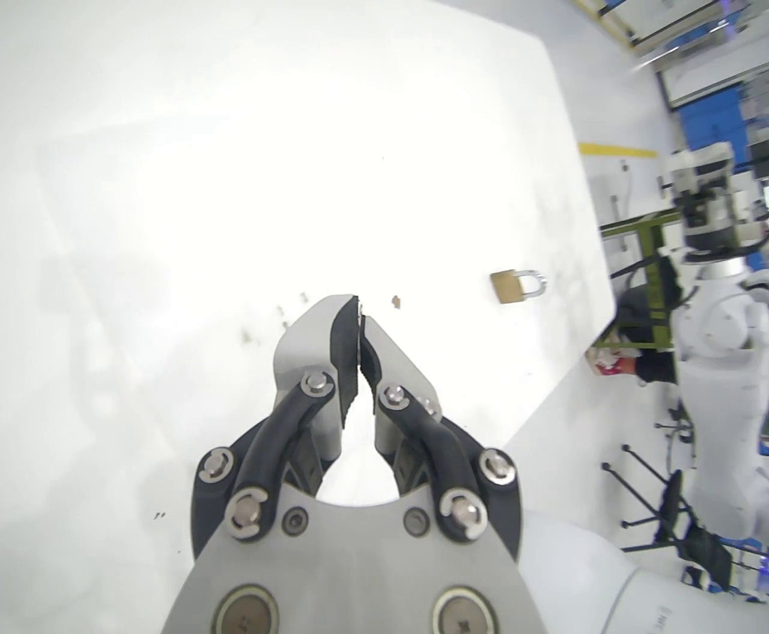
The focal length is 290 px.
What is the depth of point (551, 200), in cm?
48.5
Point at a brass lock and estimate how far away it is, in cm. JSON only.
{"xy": [506, 283], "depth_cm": 37.1}
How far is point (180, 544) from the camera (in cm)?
18.3
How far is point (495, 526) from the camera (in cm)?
6.1
